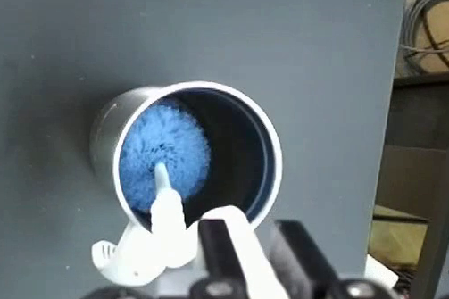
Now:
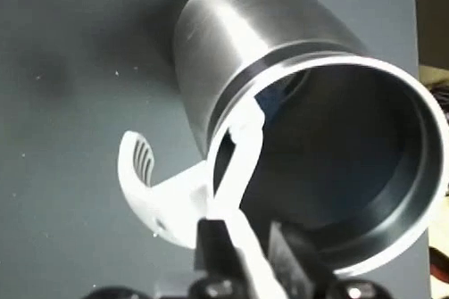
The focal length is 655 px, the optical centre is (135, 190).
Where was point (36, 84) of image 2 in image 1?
[78, 83]
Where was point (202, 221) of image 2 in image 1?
moved
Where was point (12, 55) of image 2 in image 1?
[68, 56]
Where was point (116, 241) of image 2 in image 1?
[98, 234]
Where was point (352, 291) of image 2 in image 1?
on the gripper
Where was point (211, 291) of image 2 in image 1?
on the gripper
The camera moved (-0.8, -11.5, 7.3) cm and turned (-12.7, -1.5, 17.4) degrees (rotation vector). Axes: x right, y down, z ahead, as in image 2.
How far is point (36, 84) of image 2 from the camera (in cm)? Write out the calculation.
In image 1: (78, 83)
Lens distortion: small
With the camera's turn undone = (78, 83) rotated by (12.7, 1.5, -17.4) degrees = (38, -50)
Disparity in y = -50 - 84 = -134 px
Pixels from centre = -50 - 190 = -240 px
Depth = (focal length * move down - pixels from centre * move ahead) / disparity = (655 * (-11.5) - (-240) * 7.3) / (-134) = (-7532.5 - (-1752)) / (-134) = -5780.5 / (-134) = 43.1 cm
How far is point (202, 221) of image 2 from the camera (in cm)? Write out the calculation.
In image 1: it moved, so can't triangulate
Depth by eye: about 16.6 cm
